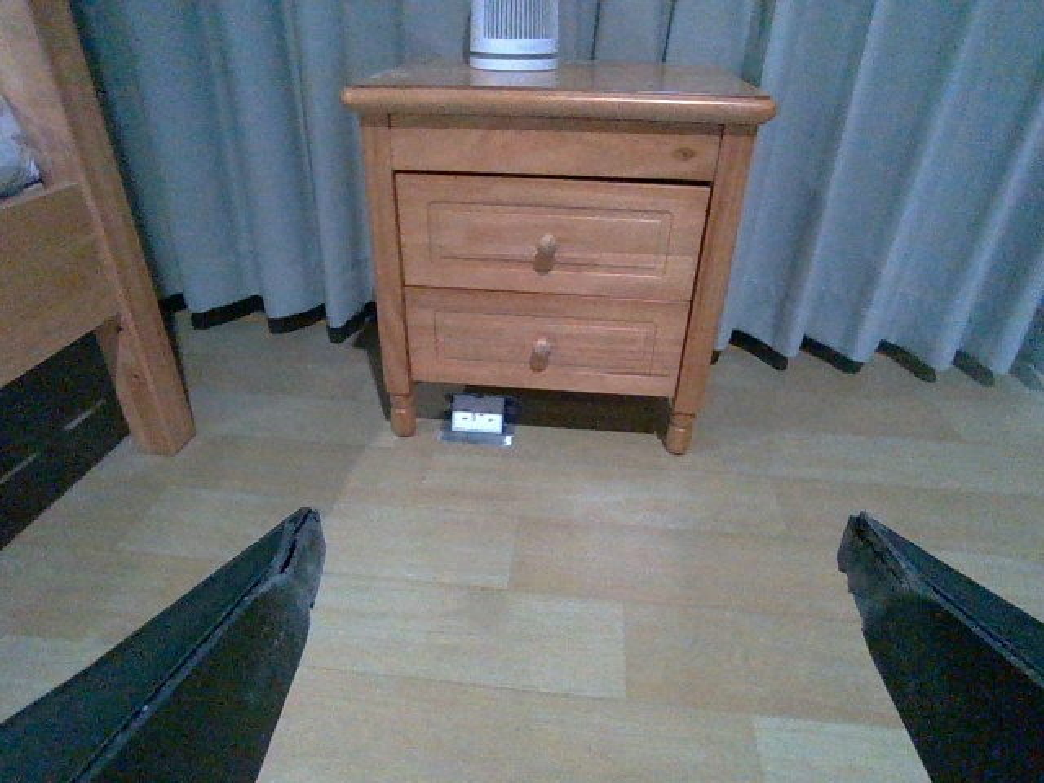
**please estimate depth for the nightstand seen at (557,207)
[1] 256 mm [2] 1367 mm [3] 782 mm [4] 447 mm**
3

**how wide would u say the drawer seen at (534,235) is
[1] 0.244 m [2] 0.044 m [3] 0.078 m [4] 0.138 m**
4

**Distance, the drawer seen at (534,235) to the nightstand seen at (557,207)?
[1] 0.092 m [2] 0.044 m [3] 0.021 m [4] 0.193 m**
2

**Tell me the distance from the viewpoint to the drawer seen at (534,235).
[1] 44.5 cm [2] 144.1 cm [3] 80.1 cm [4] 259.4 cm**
3

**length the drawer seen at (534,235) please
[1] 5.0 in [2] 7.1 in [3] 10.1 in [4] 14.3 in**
4

